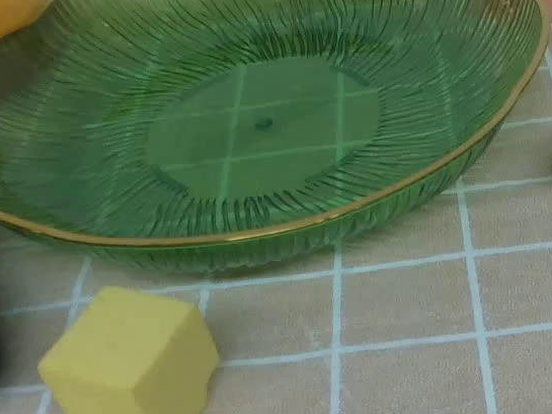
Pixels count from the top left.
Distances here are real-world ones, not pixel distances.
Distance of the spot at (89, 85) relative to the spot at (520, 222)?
22.9 cm
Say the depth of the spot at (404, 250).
33.0 cm
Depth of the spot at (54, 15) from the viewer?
46.4 cm
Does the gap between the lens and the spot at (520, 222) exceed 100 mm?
yes
